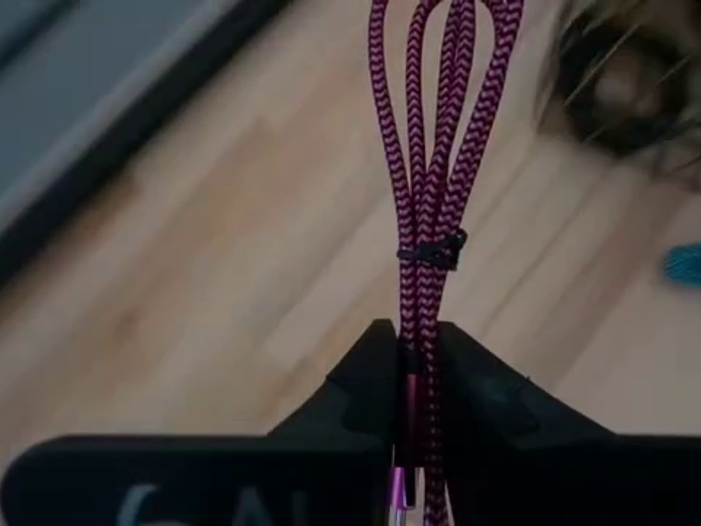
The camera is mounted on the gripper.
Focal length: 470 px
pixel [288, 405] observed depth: 260 mm
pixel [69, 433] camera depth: 264 mm
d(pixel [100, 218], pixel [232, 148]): 88 mm
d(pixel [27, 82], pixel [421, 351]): 327 mm
